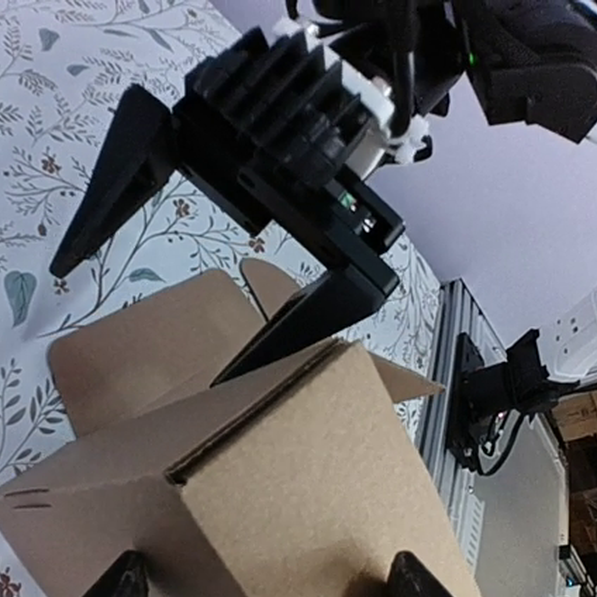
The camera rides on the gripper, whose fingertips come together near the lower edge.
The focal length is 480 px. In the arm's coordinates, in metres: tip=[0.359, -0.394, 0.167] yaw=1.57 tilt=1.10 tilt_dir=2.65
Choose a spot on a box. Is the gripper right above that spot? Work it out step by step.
Box: pixel (268, 492)
Going straight down, the gripper lands at: (268, 578)
Gap right in the image ≈ -0.018 m
Gap up in the image ≈ 0.016 m
Image right, in the arm's axes = (cos(yaw), sin(yaw)) = (cos(1.57), sin(1.57)) = (0.001, 1.000)
Image up, in the arm's axes = (-sin(yaw), cos(yaw)) = (-1.000, 0.001)
Move = gap right × image right + gap up × image up = -0.018 × (0.001, 1.000) + 0.016 × (-1.000, 0.001) = (-0.016, -0.018) m
New position = tip + move = (0.359, -0.394) + (-0.016, -0.018) = (0.343, -0.412) m
Length of the move = √((-0.016)² + (-0.018)²) = 0.024 m
Lined up (within 0.02 m)? 0.024 ≥ 0.02, so no
